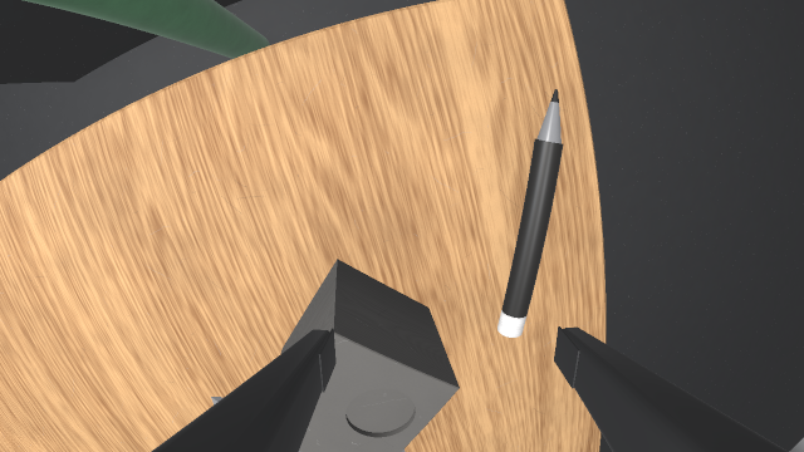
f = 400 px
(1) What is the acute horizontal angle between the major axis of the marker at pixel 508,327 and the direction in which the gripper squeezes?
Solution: 83 deg
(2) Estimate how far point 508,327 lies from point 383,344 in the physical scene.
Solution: 4 inches
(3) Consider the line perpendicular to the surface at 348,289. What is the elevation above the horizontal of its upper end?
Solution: 0 deg
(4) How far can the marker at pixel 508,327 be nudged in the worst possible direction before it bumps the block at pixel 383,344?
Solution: 2 inches
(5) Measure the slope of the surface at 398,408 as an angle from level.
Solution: 0 deg
